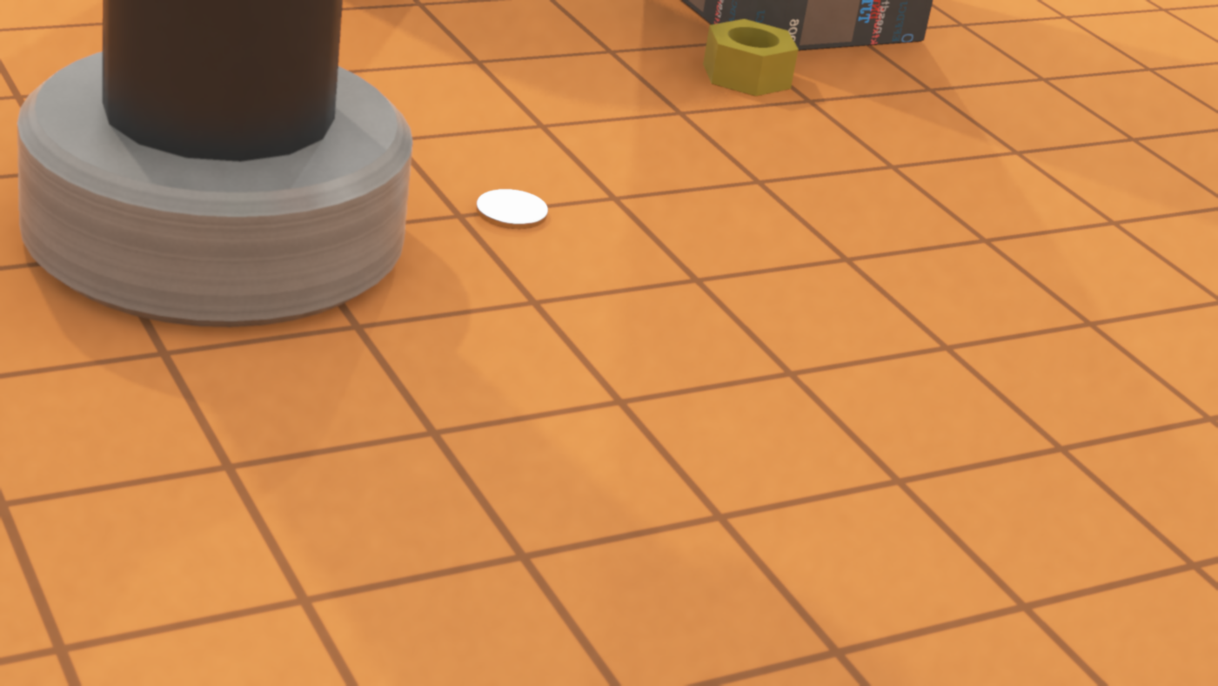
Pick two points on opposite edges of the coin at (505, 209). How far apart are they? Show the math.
True size ≈ 1.9 cm
Opposite edges: (477, 209), (546, 209)
Apparent size = 546 - 477 = 69 px
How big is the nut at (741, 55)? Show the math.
True size ≈ 2.8 cm
Opposite edges: (705, 48), (794, 66)
Apparent size = √((794 - 705)² + (66 - 48)²) = 91 px
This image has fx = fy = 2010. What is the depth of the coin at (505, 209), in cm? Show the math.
Distance from the camera = focal length · true size / apparent size = 2010 · 1.9 / 69 = 55.3 cm
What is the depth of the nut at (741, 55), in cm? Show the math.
Distance from the camera = focal length · true size / apparent size = 2010 · 2.8 / 91 = 61.8 cm
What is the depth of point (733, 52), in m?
0.618
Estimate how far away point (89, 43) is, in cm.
59.1
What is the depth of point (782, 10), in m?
0.647
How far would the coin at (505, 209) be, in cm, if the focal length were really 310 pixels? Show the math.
Distance from the camera = focal length · true size / apparent size = 310 · 1.9 / 69 = 8.5 cm
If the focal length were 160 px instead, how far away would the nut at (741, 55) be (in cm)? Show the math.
Distance from the camera = focal length · true size / apparent size = 160 · 2.8 / 91 = 4.9 cm
